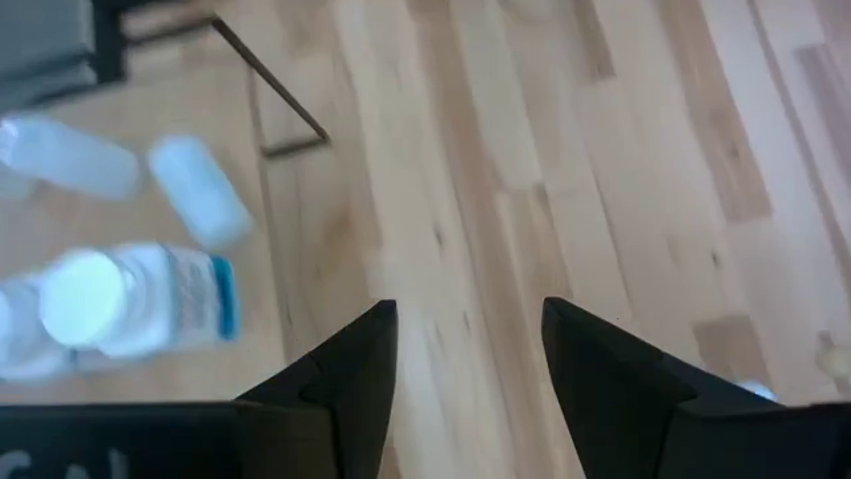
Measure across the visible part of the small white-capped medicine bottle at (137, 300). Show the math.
Physical span ≈ 5.0 cm
Edges: (132, 246), (144, 355)
Apparent span = √((144 − 132)² + (355 − 246)²) = 110 px
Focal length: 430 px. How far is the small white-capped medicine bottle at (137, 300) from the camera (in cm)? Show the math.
Distance = focal length × physical span / apparent span = 430 × 5.0 / 110 = 19.5 cm
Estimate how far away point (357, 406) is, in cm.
6.9
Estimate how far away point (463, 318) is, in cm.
37.7
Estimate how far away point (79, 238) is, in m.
0.270
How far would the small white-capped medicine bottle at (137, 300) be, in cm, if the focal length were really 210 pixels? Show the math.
Distance = focal length × physical span / apparent span = 210 × 5.0 / 110 = 9.5 cm
